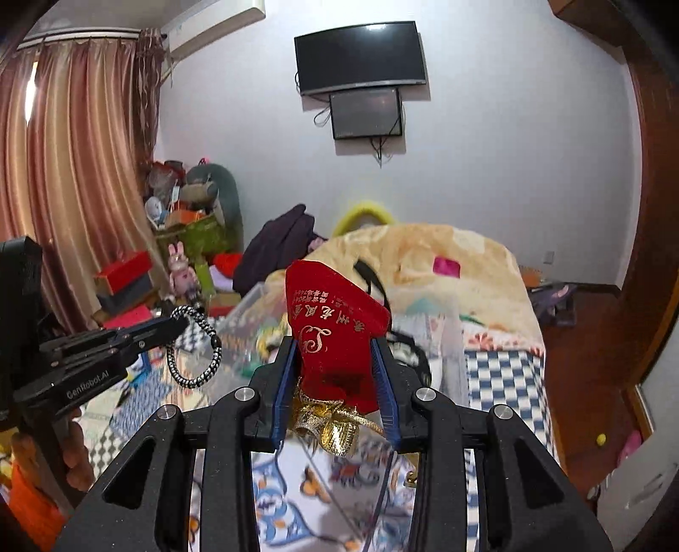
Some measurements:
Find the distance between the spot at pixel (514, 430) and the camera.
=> 0.052 m.
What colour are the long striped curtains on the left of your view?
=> The curtains are brown and beige.
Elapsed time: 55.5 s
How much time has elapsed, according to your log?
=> 55.5 s
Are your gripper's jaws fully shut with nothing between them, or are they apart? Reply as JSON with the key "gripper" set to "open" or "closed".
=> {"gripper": "open"}
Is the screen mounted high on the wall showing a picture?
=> No, it's dark.
